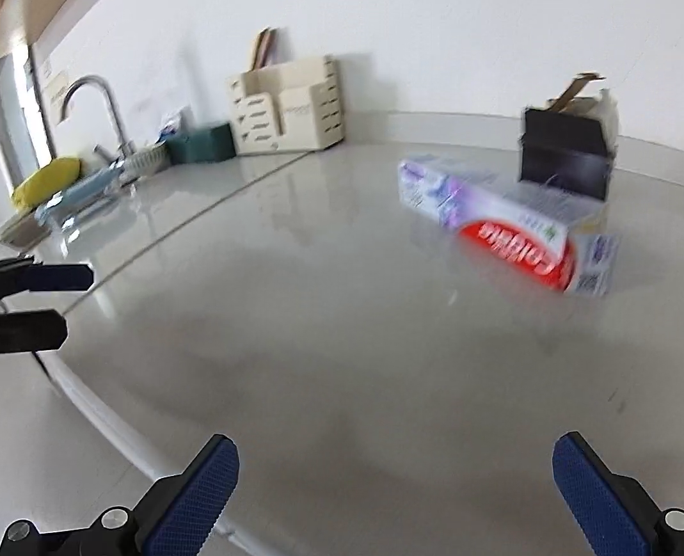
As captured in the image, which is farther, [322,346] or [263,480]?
[322,346]

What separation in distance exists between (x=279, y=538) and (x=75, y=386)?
0.714 feet

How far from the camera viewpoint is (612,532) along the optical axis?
0.186 ft

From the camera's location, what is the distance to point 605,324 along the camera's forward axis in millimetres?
208

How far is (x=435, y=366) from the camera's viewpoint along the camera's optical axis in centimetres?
20.8

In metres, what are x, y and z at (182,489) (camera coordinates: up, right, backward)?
(-0.048, -0.040, -0.078)

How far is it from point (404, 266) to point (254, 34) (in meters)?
0.67

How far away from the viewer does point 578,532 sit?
111 mm

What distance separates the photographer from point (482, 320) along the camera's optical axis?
0.766 feet

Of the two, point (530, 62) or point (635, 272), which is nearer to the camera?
point (635, 272)

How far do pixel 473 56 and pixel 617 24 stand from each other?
234mm

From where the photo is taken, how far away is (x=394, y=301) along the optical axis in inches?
10.41

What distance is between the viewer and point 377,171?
516 mm

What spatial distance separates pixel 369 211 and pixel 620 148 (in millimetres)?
403

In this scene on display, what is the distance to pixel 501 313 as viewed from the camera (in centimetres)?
23.5

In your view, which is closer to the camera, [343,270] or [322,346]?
[322,346]

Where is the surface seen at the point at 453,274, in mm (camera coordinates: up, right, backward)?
(4, 81, -280)

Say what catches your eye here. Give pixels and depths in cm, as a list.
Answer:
- toothpaste box [508, 235]: 27.9 cm
